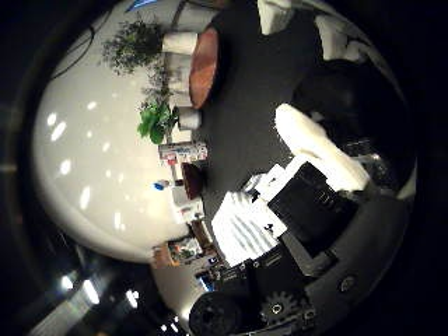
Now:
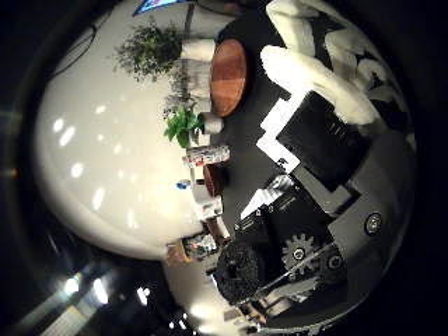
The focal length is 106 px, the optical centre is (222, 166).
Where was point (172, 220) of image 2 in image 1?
[156, 222]
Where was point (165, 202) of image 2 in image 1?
[147, 203]
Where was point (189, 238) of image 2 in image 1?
[176, 241]
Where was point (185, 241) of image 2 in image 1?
[171, 244]
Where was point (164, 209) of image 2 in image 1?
[146, 210]
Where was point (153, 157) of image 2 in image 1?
[132, 155]
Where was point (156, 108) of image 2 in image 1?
[132, 102]
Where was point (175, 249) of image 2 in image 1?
[161, 253]
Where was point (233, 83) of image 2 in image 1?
[207, 71]
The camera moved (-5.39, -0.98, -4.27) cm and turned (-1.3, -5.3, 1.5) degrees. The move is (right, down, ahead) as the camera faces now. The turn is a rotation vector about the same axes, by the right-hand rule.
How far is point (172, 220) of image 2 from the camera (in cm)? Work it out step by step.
Same point in image 1: (156, 222)
Lens distortion: too large to triangulate
Depth ≈ 130.0 cm
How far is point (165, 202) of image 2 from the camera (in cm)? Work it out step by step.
Same point in image 1: (147, 203)
Lens distortion: too large to triangulate
Depth ≈ 99.2 cm
